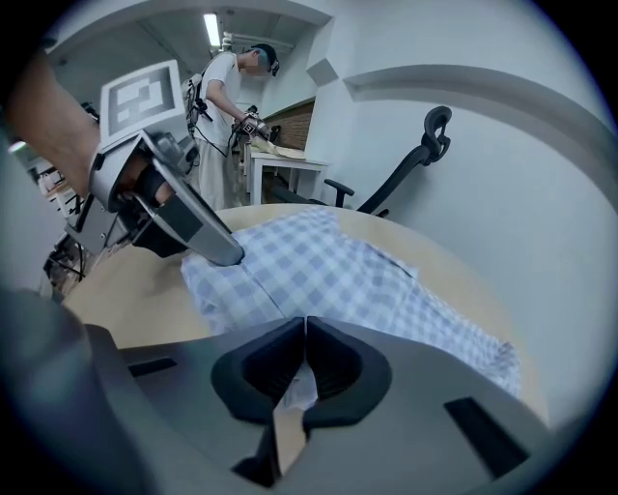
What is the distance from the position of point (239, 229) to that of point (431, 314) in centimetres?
29.6

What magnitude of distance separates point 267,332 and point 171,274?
0.146 metres

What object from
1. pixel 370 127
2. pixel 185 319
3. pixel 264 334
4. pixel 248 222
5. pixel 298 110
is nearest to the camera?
pixel 264 334

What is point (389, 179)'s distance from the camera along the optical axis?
1.346 feet

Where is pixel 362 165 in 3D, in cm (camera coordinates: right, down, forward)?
(41.7, -59.6, 97.8)

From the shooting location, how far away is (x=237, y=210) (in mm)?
257

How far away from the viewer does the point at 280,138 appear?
2.710 metres

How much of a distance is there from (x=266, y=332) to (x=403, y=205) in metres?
0.938

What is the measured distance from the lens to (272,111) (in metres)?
2.600

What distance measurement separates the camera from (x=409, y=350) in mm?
52

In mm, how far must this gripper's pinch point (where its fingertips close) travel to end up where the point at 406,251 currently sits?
281

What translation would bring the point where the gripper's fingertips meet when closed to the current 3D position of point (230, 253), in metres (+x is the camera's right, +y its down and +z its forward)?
(-0.058, -0.046, 0.009)

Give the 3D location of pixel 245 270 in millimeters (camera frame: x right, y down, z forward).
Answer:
(-54, 22, 123)

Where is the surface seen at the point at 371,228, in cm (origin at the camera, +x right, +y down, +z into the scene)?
(15.1, -4.0, 32.6)

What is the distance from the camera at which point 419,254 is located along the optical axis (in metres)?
0.282

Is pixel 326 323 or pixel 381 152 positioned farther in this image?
pixel 381 152

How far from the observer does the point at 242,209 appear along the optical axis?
263 millimetres

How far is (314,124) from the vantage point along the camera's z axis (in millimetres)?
1250

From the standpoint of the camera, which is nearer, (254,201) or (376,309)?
(376,309)

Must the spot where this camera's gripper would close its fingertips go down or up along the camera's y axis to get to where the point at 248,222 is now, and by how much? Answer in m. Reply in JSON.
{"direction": "up", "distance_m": 0.091}

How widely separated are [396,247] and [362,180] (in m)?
0.902

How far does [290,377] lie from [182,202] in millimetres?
147

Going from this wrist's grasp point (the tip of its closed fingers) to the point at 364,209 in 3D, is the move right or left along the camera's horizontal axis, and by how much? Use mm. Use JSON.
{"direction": "right", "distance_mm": 229}

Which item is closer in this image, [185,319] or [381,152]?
[185,319]

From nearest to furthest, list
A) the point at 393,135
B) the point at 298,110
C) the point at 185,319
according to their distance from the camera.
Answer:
the point at 185,319
the point at 393,135
the point at 298,110

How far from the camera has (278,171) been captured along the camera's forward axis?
3.068m

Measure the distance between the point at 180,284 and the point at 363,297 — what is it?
0.198 metres
